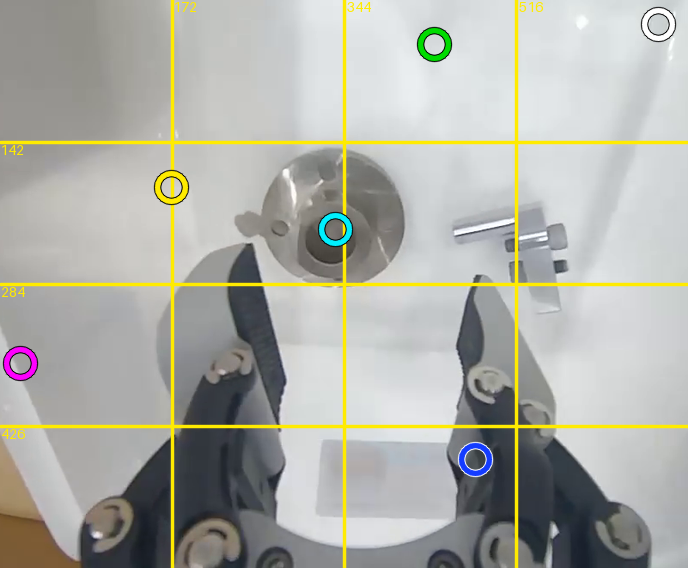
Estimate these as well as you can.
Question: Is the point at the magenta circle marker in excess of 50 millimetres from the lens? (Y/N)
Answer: Y.

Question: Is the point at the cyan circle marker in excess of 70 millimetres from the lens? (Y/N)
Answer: Y.

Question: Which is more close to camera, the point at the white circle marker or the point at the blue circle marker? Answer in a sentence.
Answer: It's the point at the blue circle marker.

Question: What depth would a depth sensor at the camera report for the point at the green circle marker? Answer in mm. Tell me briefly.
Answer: 140 millimetres from the camera.

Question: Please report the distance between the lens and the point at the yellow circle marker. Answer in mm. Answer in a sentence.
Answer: The depth is 158 millimetres.

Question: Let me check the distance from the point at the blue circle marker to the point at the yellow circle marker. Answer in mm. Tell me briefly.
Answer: About 141 millimetres.

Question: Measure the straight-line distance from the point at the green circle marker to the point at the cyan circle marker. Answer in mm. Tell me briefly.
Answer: Approximately 74 millimetres.

